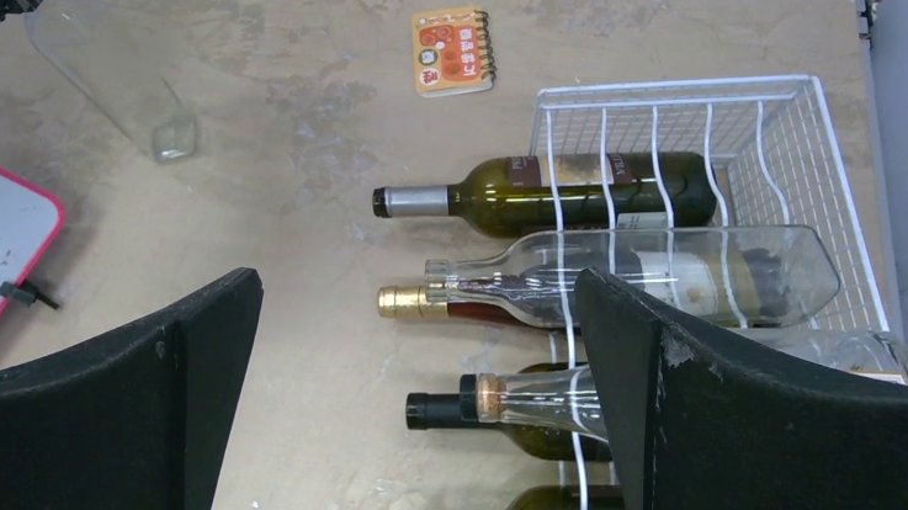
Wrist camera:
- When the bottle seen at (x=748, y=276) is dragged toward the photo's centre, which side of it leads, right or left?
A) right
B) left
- B)
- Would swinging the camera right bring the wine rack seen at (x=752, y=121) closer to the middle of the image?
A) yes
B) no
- A)
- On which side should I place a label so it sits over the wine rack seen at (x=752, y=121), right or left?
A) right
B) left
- A)
